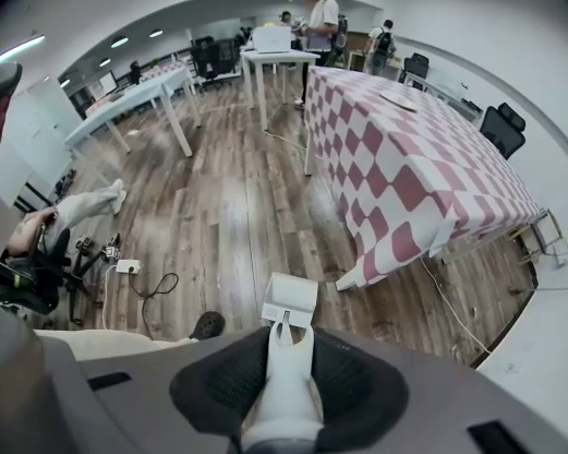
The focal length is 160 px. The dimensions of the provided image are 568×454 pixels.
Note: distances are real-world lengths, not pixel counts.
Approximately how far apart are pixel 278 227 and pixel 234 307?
540 millimetres

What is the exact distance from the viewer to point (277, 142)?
1560mm

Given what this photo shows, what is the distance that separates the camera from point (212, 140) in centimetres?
163.4

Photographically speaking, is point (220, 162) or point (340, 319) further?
point (220, 162)

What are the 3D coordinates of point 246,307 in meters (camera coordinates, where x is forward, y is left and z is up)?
(0.797, 0.200, -0.419)

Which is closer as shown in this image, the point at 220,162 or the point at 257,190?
the point at 257,190

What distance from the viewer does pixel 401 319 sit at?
72.6 cm

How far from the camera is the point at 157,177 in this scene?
136.8 cm

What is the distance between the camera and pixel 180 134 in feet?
4.21

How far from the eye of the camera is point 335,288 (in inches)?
33.11

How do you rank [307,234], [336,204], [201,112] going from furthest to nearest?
[201,112] → [336,204] → [307,234]

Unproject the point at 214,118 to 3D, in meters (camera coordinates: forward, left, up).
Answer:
(1.941, 0.918, 1.449)

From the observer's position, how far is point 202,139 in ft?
5.46

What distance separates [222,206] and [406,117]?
1112mm

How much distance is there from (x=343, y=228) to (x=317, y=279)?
39.2 cm

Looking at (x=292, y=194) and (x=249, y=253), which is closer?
(x=249, y=253)

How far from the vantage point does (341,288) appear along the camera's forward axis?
0.79 metres

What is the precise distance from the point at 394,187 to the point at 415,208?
77 millimetres

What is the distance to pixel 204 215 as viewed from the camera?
3.640ft

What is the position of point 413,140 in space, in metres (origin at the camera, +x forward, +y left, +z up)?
(0.299, -0.290, 0.207)

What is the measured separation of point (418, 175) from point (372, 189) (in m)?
0.16

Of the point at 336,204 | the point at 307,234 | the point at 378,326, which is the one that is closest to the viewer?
the point at 378,326

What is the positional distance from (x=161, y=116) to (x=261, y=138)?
2.22m
